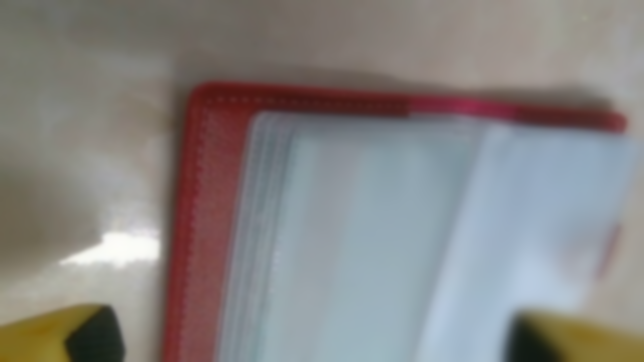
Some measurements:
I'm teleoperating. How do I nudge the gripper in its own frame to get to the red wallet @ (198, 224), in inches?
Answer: Should be 1.0 inches left, 0.4 inches up and 0.9 inches forward.
